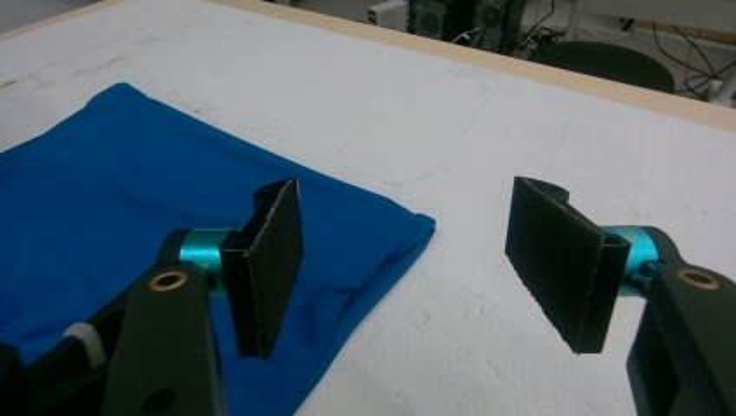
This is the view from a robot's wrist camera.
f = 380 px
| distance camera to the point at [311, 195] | 26.2 cm |
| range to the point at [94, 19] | 53.7 cm |
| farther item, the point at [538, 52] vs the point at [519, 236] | the point at [538, 52] |
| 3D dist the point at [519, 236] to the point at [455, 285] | 12.0 cm |
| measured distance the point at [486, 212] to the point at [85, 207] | 28.3 cm |
